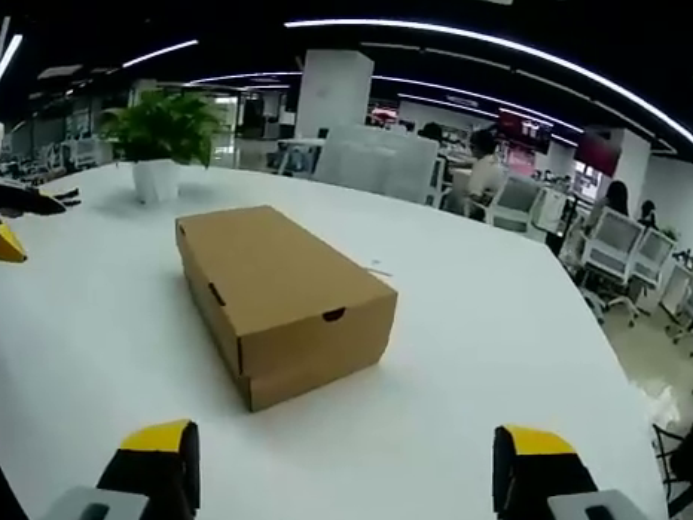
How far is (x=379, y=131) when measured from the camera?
1119mm

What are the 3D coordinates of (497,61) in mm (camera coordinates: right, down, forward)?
(2470, -3310, 3913)

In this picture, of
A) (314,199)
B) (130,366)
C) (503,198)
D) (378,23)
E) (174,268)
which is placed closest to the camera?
(130,366)

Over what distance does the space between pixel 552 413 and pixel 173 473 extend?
38.0 cm

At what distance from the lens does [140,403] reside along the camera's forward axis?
8.73 inches

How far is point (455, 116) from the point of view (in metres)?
5.54

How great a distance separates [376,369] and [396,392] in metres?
0.04

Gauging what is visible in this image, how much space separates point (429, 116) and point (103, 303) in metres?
6.33

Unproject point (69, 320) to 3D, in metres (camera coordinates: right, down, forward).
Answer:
(-0.372, 0.070, 0.289)

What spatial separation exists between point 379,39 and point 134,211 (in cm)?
509.0

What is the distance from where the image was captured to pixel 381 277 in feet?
1.70

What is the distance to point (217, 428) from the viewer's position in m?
0.22

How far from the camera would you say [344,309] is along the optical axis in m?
0.25

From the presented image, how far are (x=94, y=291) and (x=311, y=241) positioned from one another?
343mm

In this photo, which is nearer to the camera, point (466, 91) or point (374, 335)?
point (374, 335)

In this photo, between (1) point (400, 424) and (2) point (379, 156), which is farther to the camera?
(2) point (379, 156)

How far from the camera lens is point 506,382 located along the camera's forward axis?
0.32 m

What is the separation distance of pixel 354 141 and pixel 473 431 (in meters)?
1.10

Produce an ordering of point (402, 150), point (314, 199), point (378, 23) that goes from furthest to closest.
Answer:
point (378, 23)
point (402, 150)
point (314, 199)

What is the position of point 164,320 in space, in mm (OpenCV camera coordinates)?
(-226, 71, 335)

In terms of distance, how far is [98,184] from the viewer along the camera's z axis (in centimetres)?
93.6

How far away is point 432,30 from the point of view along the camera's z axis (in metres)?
3.37

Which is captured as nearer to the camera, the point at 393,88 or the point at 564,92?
the point at 564,92
